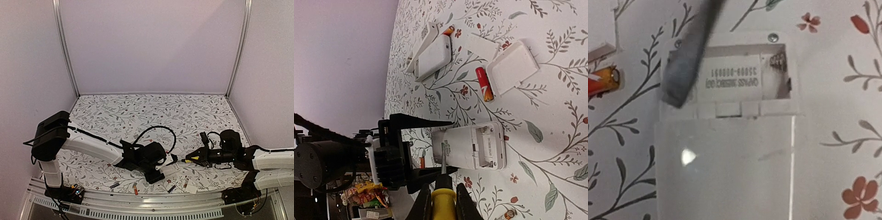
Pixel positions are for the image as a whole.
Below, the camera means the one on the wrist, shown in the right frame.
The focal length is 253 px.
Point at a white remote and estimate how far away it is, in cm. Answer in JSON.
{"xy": [731, 195], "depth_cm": 8.2}
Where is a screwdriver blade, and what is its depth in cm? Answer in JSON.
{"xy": [694, 48], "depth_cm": 9.6}
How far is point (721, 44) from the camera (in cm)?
9.4
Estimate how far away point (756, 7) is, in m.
0.107
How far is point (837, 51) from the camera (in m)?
0.102
